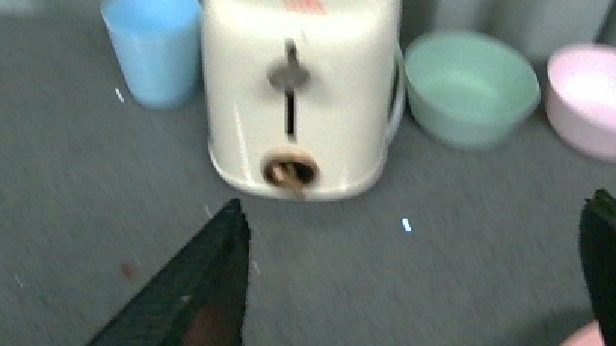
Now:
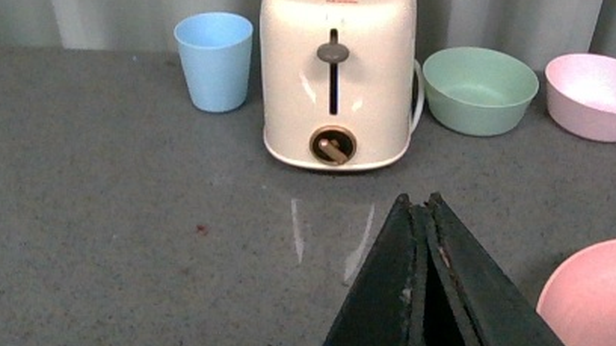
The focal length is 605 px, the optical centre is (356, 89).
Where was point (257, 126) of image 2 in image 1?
[204, 131]
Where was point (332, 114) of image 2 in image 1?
[289, 136]
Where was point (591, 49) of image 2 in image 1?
[600, 35]
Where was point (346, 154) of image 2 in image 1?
[305, 181]
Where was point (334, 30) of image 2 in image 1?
[292, 48]
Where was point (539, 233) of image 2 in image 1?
[529, 283]
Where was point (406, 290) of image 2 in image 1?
on the gripper
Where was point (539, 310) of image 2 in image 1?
out of view
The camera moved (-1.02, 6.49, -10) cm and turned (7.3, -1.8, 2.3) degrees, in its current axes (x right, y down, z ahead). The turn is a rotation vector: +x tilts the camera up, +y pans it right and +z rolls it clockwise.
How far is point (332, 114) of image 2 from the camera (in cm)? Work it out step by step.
Match in image 1: (289, 136)
Lens distortion: small
Corrected for the turn = (289, 136) rotated by (-7.3, 1.8, -2.3) degrees = (311, 217)
Disparity in y = 217 − 114 = 103 px
Pixels from centre = 217 − 89 = 128 px
Depth = (focal length × move down − pixels from centre × move ahead) / disparity = (605 × 6.49 − 128 × (-10)) / 103 = (3926.45 − (-1280)) / 103 = 5206.45 / 103 = 50.5 cm
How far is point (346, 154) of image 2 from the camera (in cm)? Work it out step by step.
Match in image 1: (305, 181)
Lens distortion: small
Corrected for the turn = (305, 181) rotated by (-7.3, 1.8, -2.3) degrees = (328, 263)
Disparity in y = 263 − 154 = 109 px
Pixels from centre = 263 − 89 = 174 px
Depth = (focal length × move down − pixels from centre × move ahead) / disparity = (605 × 6.49 − 174 × (-10)) / 109 = (3926.45 − (-1740)) / 109 = 5666.45 / 109 = 52.0 cm
